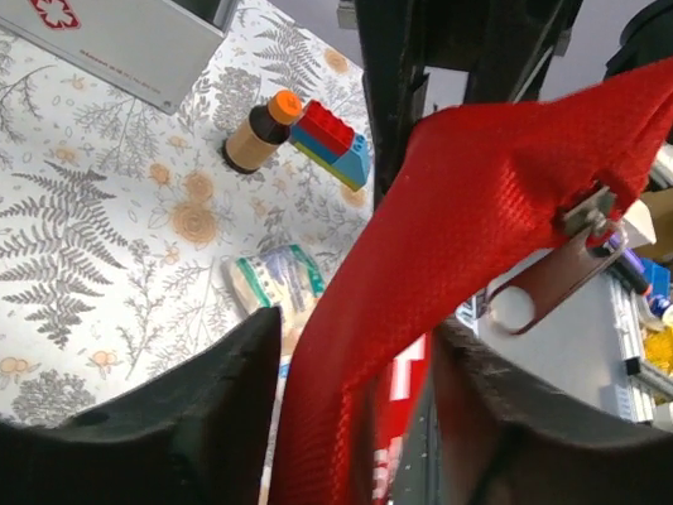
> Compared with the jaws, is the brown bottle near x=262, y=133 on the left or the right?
Horizontally, the brown bottle near x=262, y=133 is offset from the gripper to the left.
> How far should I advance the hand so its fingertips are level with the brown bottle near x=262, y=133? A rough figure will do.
The approach depth from the fingertips to the brown bottle near x=262, y=133 is about 0.35 metres.
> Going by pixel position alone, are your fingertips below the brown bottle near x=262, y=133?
Yes.
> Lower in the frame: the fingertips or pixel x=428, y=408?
Pixel x=428, y=408 is lower in the frame.
